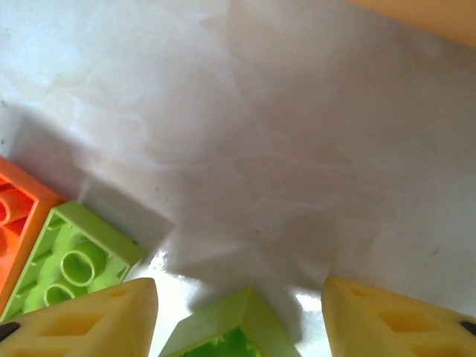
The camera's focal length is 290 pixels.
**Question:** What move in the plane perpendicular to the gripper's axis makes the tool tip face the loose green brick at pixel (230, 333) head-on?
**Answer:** Move 0.3 centimeters to the left and 0.1 centimeters down to align with the loose green brick at pixel (230, 333).

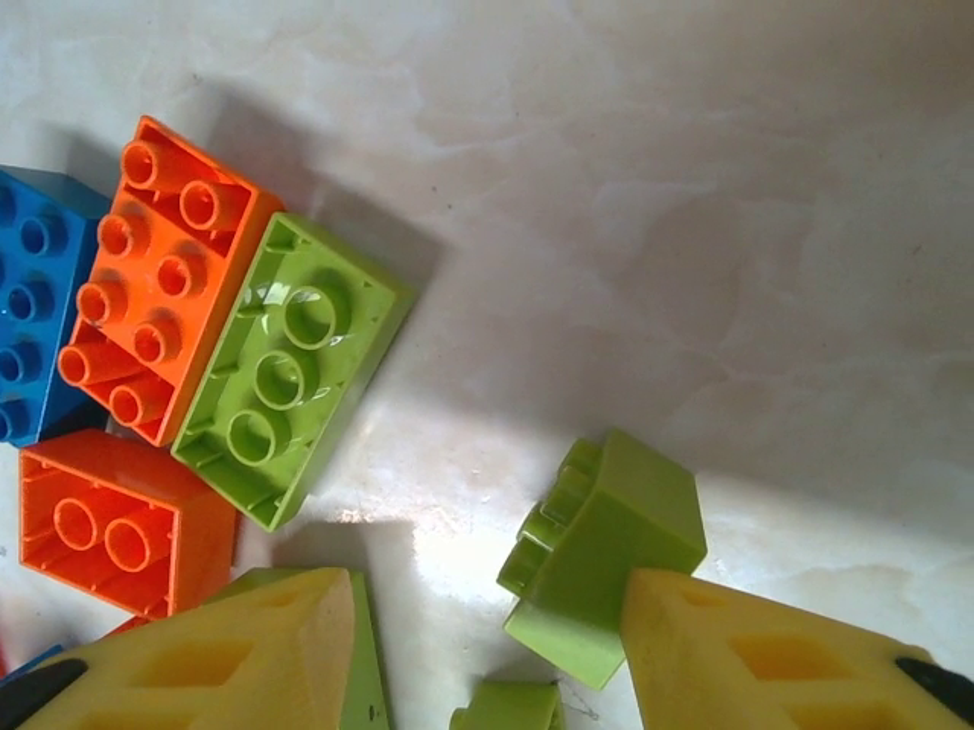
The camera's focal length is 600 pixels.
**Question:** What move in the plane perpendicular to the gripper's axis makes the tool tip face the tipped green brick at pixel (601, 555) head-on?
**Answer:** Move 1.8 centimeters to the right and 0.4 centimeters up to align with the tipped green brick at pixel (601, 555).

